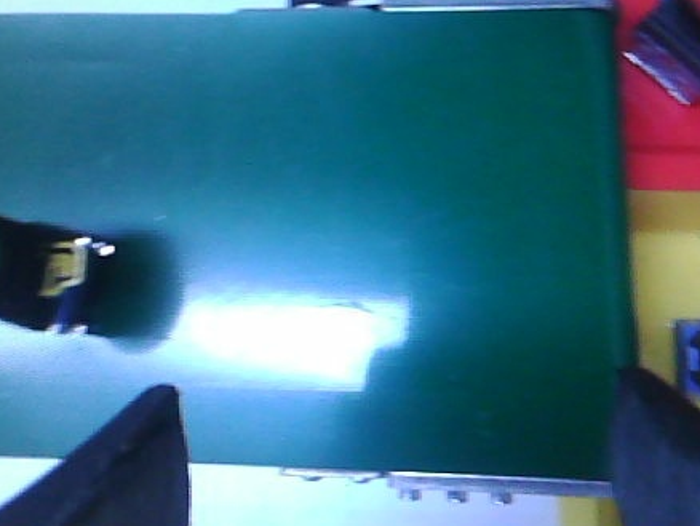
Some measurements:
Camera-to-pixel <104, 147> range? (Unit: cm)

26.5 cm

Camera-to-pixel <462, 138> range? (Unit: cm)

25.3 cm

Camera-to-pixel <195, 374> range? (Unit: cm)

25.3 cm

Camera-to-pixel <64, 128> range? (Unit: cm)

26.7 cm

